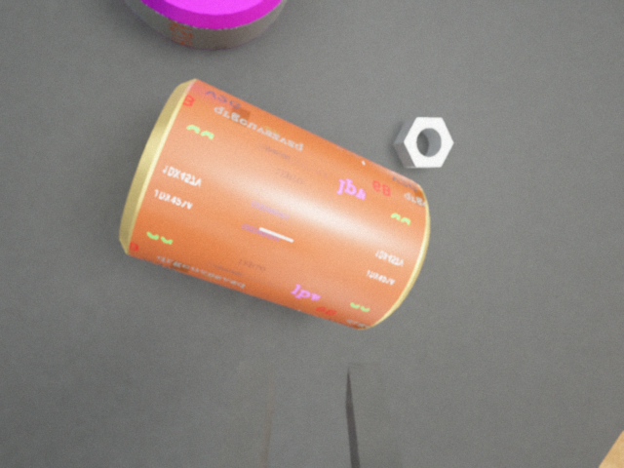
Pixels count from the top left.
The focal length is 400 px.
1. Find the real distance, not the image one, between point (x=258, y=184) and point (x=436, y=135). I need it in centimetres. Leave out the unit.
13
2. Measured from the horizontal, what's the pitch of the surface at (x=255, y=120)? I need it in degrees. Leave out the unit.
51
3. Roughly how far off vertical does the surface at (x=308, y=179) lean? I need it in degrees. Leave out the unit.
67
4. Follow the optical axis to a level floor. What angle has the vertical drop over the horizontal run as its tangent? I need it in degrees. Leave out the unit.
73
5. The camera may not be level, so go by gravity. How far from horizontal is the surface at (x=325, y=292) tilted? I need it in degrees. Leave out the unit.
37
